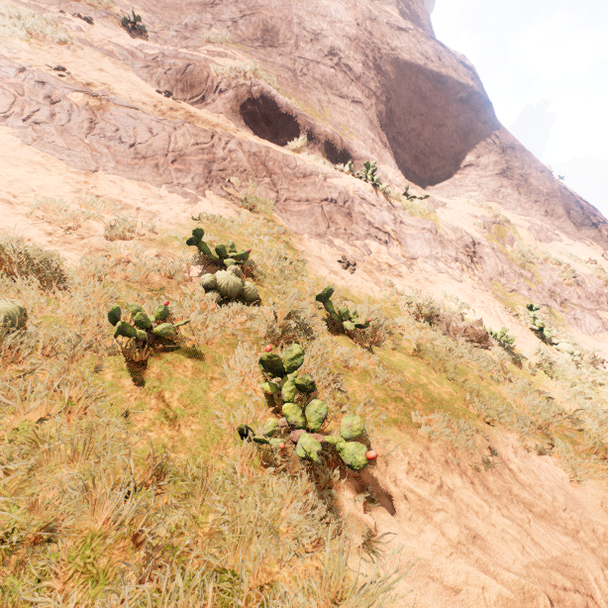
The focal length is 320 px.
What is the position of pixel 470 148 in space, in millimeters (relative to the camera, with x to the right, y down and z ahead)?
(8655, -8089, 16361)

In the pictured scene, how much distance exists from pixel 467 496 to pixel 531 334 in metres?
6.51

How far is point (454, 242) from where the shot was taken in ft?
28.2

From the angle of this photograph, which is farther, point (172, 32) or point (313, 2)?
point (313, 2)

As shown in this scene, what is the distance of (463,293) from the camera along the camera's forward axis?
7.21m

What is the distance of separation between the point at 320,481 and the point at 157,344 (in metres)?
1.55

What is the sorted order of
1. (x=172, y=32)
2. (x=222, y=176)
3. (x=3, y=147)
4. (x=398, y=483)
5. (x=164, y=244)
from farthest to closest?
(x=172, y=32)
(x=222, y=176)
(x=3, y=147)
(x=164, y=244)
(x=398, y=483)

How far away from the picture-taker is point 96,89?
5804mm

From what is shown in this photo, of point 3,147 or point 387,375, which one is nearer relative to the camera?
point 387,375

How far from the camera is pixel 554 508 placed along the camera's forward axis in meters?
2.42

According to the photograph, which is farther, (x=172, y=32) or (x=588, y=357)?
(x=172, y=32)

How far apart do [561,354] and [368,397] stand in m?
6.40

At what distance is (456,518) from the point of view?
2.01 metres

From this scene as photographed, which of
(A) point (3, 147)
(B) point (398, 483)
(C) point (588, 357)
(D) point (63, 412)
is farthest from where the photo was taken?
(C) point (588, 357)

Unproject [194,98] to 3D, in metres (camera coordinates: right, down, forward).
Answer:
(-2.81, -5.27, 8.11)

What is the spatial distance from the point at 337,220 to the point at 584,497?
18.0 feet

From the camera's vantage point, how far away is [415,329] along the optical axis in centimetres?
479

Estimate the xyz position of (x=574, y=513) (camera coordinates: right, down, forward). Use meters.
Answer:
(2.06, 1.60, 2.42)

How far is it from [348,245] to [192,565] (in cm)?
569

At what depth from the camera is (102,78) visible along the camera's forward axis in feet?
20.8

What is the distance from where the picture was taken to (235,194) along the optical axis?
596 centimetres

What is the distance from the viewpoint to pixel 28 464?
132 centimetres

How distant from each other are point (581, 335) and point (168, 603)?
38.8ft
